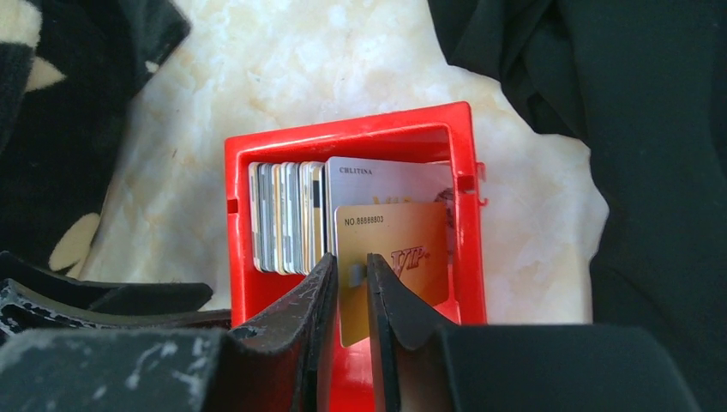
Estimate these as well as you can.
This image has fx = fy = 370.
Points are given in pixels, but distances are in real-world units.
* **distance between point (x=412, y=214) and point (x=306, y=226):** 1.9 inches
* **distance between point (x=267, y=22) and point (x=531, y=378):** 11.7 inches
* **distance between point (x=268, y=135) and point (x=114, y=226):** 8.6 inches
